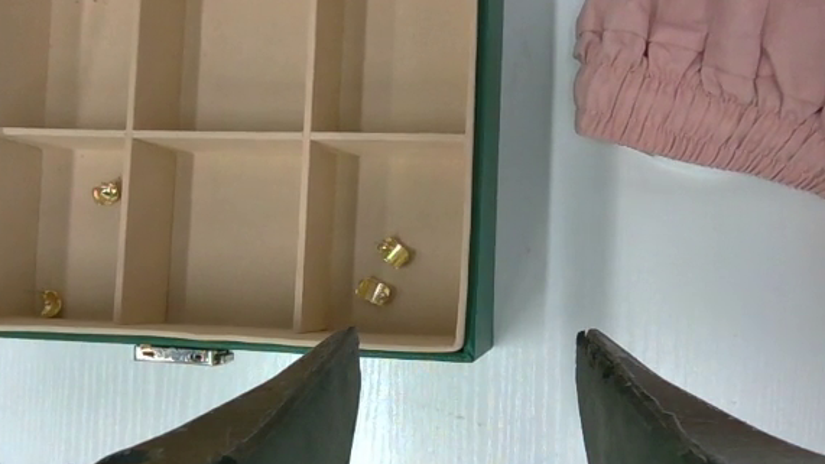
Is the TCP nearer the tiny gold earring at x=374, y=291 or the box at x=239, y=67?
the tiny gold earring
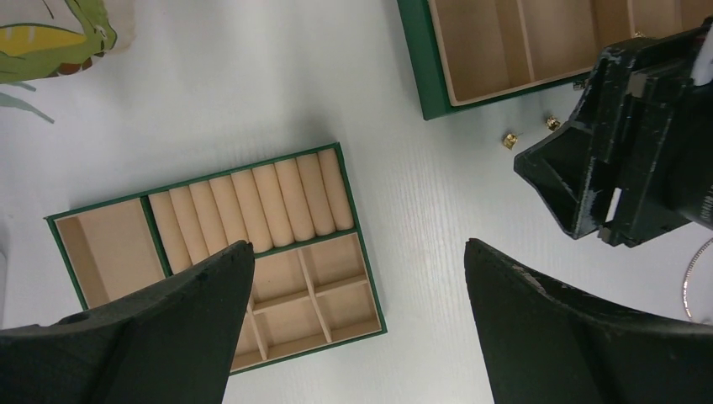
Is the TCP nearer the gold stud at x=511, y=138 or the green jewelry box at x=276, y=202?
the green jewelry box
